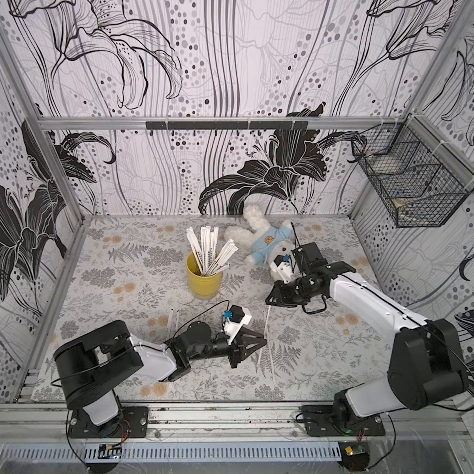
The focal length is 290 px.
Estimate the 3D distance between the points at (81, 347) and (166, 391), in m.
0.415
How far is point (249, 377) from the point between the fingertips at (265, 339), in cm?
15.7
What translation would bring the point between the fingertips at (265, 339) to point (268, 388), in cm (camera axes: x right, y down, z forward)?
2.1, 15.5, 5.6
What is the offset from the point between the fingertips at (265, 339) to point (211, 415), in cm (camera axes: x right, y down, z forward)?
-14.1, 20.6, 1.2
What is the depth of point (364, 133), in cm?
95.5
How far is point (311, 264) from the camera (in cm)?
70.2
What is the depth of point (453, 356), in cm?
44.5
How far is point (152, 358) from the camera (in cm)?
55.5
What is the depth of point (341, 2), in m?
0.722
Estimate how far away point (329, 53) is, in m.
0.809
